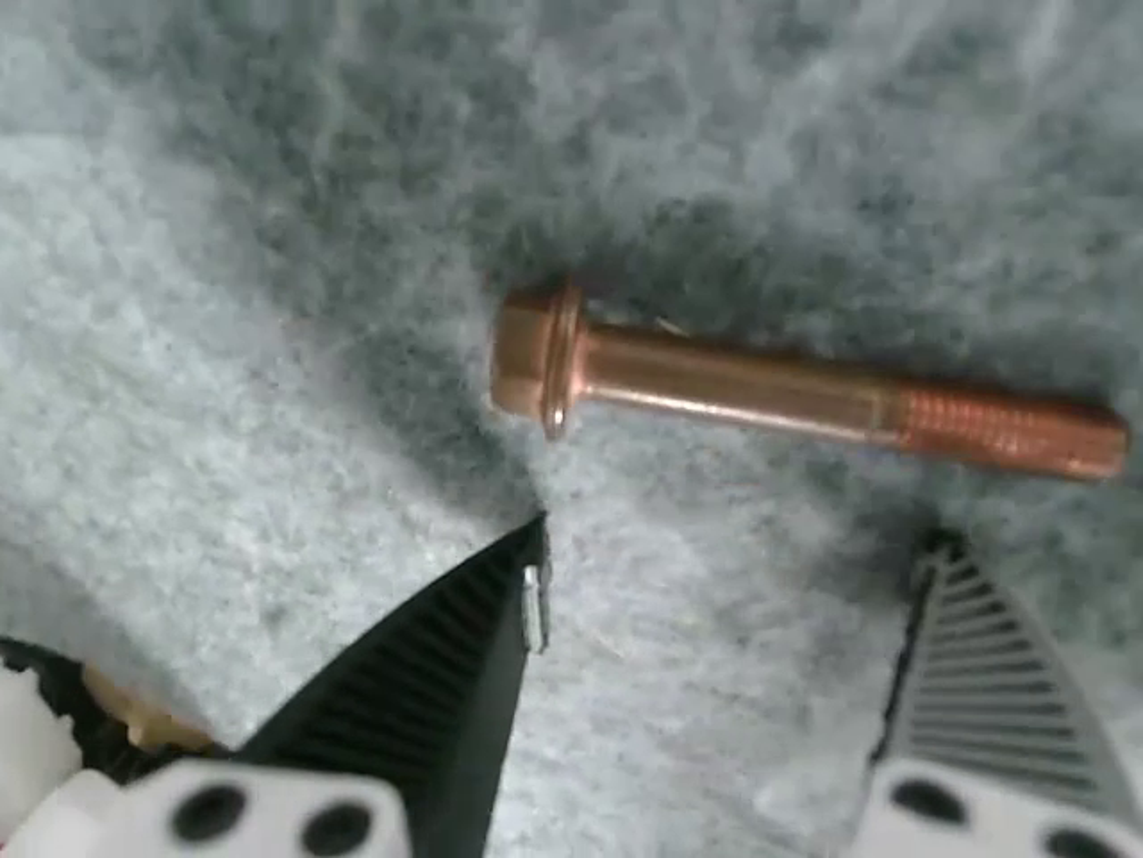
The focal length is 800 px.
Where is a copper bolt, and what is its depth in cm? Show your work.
Location: (804, 399)
Edge pixels: (492, 353), (1071, 399)
Span in the image = √((1071 − 492)² + (399 − 353)²) = 581 px
Real span ≈ 6.8 cm
Depth = focal length × real span / span in the image = 800 × 6.8 / 581 = 9.4 cm
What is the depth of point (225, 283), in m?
0.111
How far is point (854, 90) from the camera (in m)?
0.082
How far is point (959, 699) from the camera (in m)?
0.088
